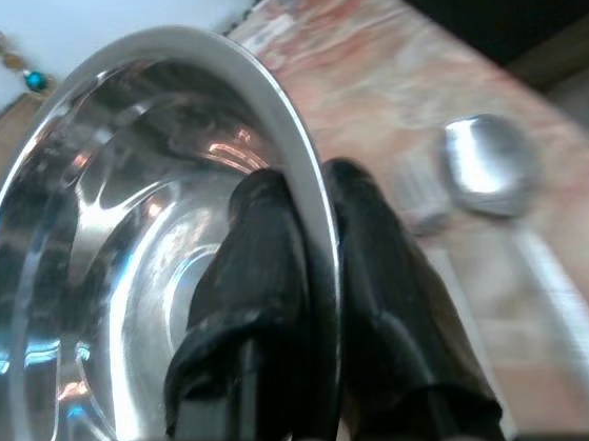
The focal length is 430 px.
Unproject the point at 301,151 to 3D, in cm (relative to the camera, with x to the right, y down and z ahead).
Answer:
(0.1, -1.2, 7.2)

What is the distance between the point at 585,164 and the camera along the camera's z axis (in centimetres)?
19.0

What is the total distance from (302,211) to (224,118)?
64 mm

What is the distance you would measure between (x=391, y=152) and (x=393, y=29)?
0.661ft

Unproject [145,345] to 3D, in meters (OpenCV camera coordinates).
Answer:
(-0.054, 0.046, 0.152)

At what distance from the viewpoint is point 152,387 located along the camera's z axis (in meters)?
0.147

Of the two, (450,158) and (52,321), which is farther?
(450,158)

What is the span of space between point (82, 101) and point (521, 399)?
0.584 ft

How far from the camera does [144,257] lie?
0.159 meters

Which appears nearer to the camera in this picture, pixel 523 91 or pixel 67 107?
pixel 67 107

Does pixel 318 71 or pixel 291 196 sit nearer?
pixel 291 196

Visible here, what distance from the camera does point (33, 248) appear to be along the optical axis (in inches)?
6.24

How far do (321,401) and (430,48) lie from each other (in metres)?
0.348

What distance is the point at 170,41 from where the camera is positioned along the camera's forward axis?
0.105 m

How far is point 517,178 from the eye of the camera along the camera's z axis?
7.72 inches

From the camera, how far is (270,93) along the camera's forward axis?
0.260 feet

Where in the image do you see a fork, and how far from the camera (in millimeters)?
(419,197), 236 millimeters

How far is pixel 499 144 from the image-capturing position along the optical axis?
206mm
